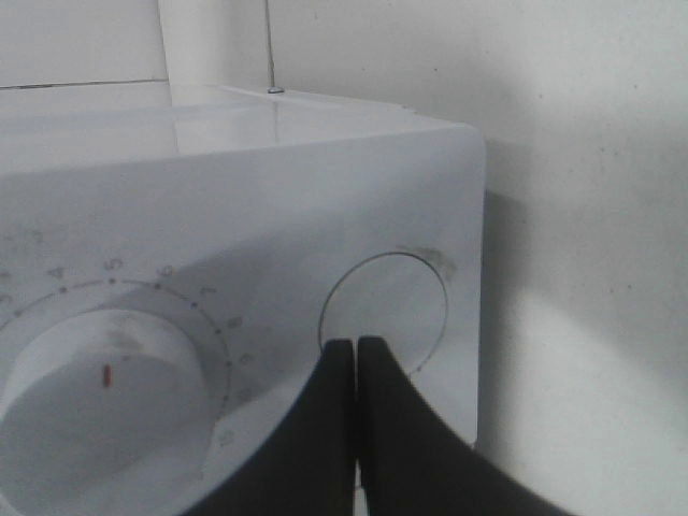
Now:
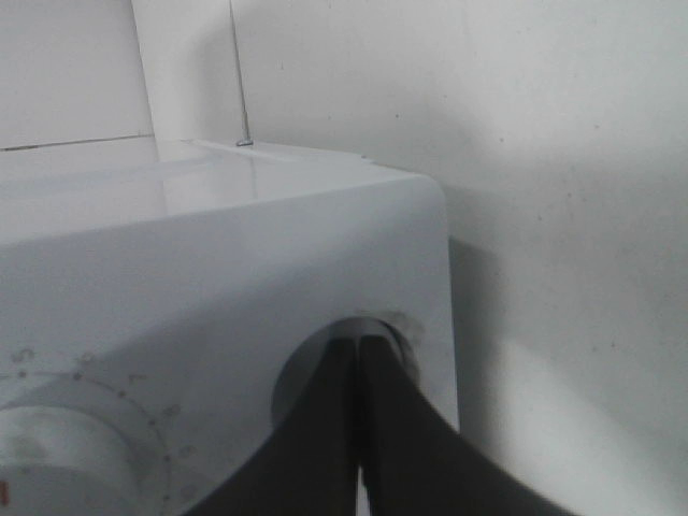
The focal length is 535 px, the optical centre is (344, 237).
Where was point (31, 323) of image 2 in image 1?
[122, 236]
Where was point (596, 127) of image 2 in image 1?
[633, 86]
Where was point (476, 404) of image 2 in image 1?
[493, 342]
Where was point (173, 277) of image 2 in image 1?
[242, 205]
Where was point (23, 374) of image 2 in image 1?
[113, 281]
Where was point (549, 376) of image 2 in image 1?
[566, 316]
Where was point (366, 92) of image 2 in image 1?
[403, 45]
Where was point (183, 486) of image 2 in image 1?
[241, 389]
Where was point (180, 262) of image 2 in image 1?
[248, 191]
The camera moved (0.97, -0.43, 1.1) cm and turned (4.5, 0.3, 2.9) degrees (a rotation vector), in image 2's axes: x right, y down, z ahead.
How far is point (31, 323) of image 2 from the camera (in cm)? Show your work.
Match in image 1: (122, 236)
Lens distortion: small
Corrected for the turn = (122, 236) rotated by (-4.5, -0.3, -2.9) degrees = (119, 290)
Disparity in x = 119 - 31 = 88 px
Pixels from centre = 119 - 344 = -225 px
Depth = (focal length * move right - pixels from centre * move ahead) / disparity = (535 * 0.97 - (-225) * 1.1) / 88 = (518.95 - (-247.5)) / 88 = 766.45 / 88 = 8.7 cm
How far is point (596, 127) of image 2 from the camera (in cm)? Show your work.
Match in image 1: (633, 86)
Lens distortion: small
Corrected for the turn = (633, 86) rotated by (-4.5, -0.3, -2.9) degrees = (617, 117)
Disparity in x = 617 - 596 = 21 px
Pixels from centre = 617 - 344 = 273 px
Depth = (focal length * move right - pixels from centre * move ahead) / disparity = (535 * 0.97 - 273 * 1.1) / 21 = (518.95 - 300.3) / 21 = 218.65 / 21 = 10.4 cm
